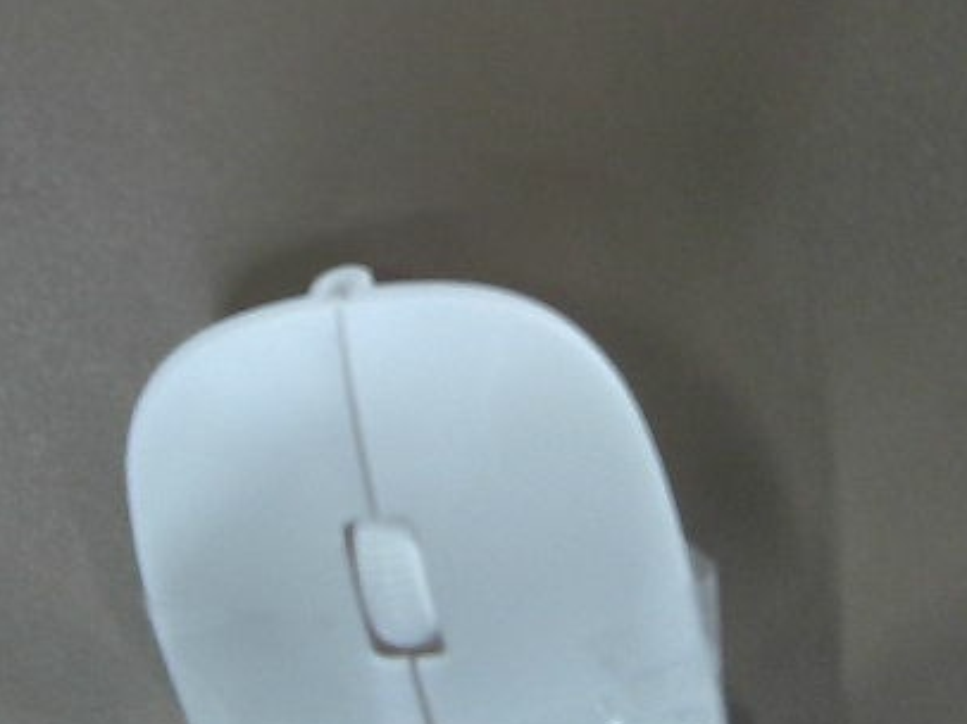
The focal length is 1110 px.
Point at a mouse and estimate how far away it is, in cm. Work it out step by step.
Position in the image: (427, 601)
Endpoints: (134, 539), (684, 539)
Span in pixels = 684 - 134 = 550 px
Actual span ~ 6.8 cm
Depth = focal length * actual span / span in pixels = 1110 * 6.8 / 550 = 13.7 cm
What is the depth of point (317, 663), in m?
0.14
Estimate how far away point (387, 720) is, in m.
0.14
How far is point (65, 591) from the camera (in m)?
0.16
